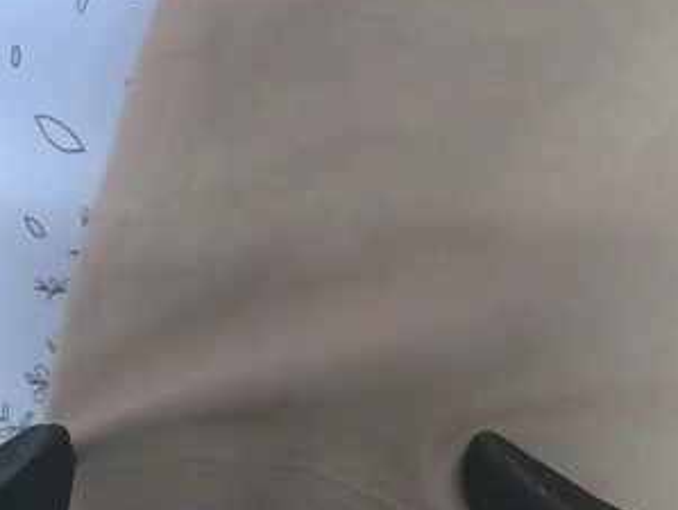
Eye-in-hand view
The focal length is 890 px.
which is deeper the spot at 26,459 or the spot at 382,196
the spot at 382,196
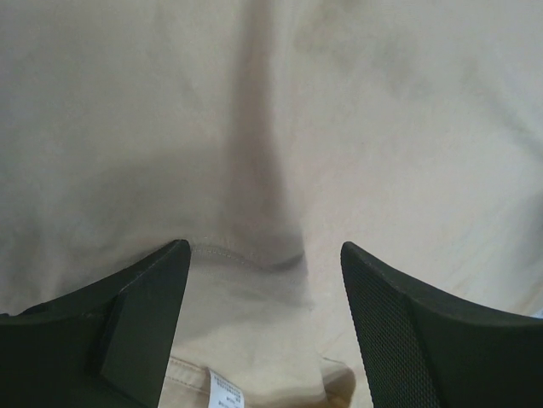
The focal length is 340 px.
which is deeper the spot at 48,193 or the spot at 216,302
the spot at 216,302
